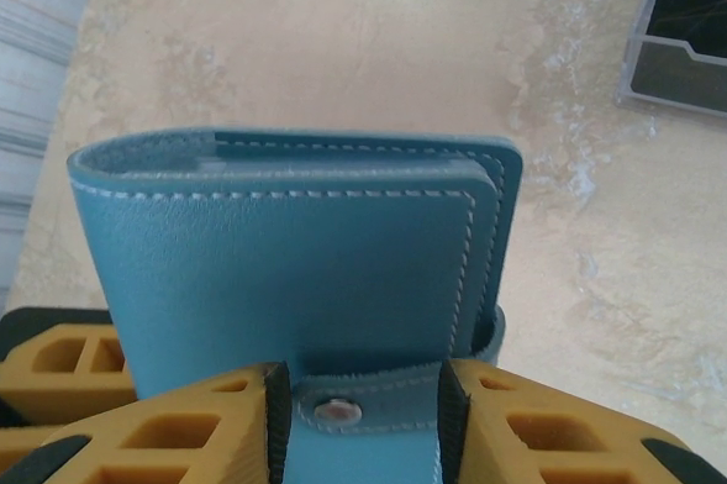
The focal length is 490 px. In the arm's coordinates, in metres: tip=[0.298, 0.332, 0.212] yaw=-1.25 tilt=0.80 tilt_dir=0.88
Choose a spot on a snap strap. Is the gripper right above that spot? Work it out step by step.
Snap strap: at (377, 413)
Spot straight below the gripper: (370, 381)
Offset right in the picture ~ -0.003 m
Offset up in the picture ~ -0.008 m
Picture right, in the arm's axes = (cos(yaw), sin(yaw)) = (cos(-1.25), sin(-1.25)) = (0.315, -0.949)
Picture up, in the arm's axes = (-sin(yaw), cos(yaw)) = (0.949, 0.315)
Move = offset right * picture right + offset up * picture up = -0.003 * (0.315, -0.949) + (-0.008) * (0.949, 0.315) = (-0.009, 0.000) m
Goal = tip + move = (0.298, 0.332) + (-0.009, 0.000) = (0.289, 0.332) m
Length of the move = sqrt((-0.009)**2 + 0.000**2) = 0.009 m
Lined up (within 0.02 m)? 0.009 < 0.02, so yes
